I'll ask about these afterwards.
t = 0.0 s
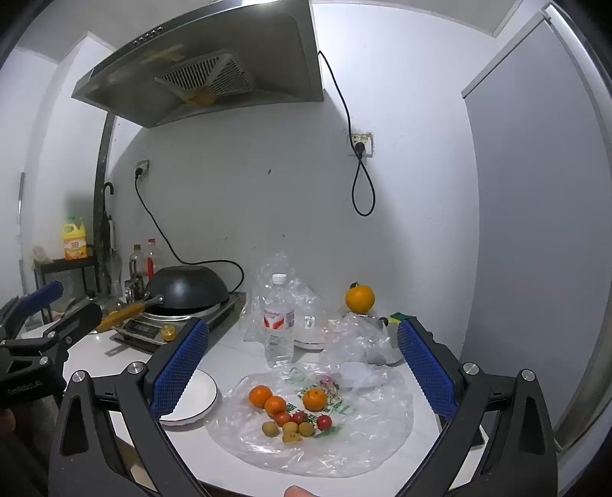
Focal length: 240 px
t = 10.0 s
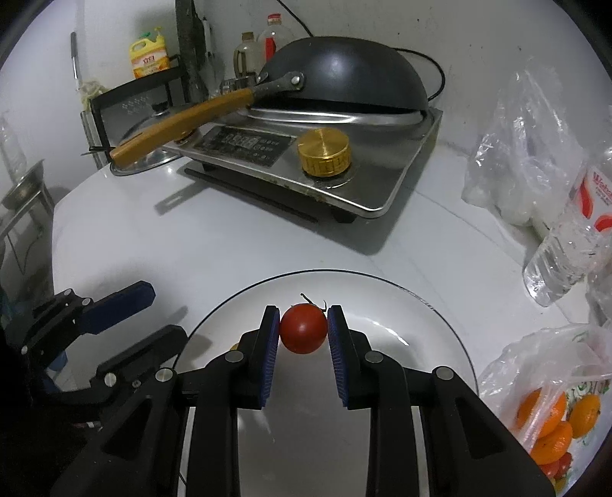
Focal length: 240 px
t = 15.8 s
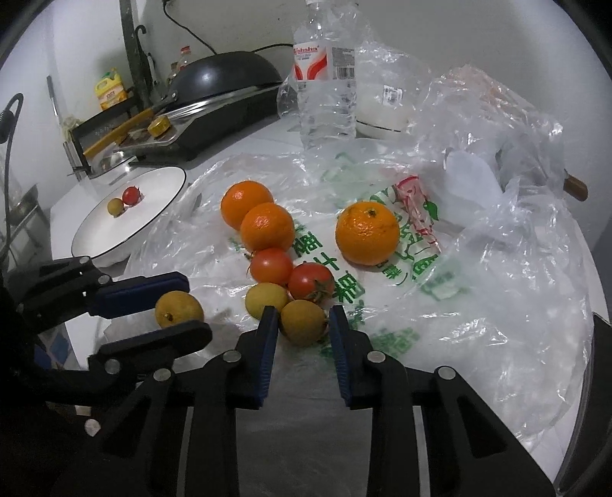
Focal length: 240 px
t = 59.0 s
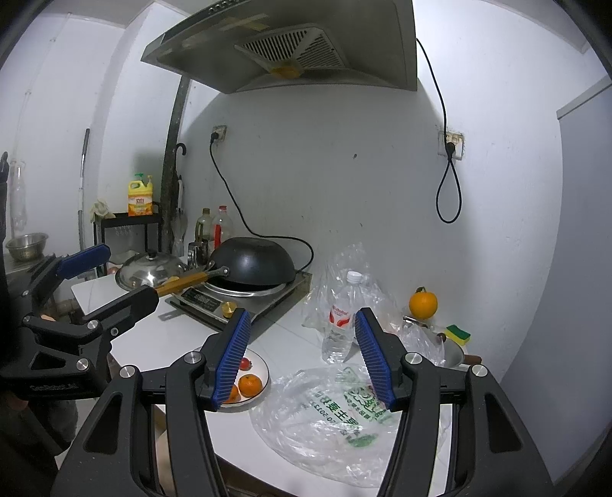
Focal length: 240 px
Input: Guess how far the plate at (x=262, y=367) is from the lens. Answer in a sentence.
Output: The estimated depth of the plate at (x=262, y=367) from the camera is 439 mm.
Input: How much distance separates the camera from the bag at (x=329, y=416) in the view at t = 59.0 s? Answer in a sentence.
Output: The bag at (x=329, y=416) in the view at t = 59.0 s is at a depth of 355 mm.
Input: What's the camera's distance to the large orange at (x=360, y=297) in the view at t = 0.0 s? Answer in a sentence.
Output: The range from the camera to the large orange at (x=360, y=297) in the view at t = 0.0 s is 712 mm.
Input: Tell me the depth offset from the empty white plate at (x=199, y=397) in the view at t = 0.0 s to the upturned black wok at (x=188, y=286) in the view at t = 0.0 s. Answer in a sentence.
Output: Along the optical axis, the upturned black wok at (x=188, y=286) in the view at t = 0.0 s is offset behind the empty white plate at (x=199, y=397) in the view at t = 0.0 s by 284 mm.
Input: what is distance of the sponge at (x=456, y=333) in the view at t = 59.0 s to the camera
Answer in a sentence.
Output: The sponge at (x=456, y=333) in the view at t = 59.0 s appears at a camera distance of 646 mm.
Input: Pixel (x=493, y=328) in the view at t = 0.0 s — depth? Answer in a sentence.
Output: The scene depth at pixel (x=493, y=328) in the view at t = 0.0 s is 461 mm.
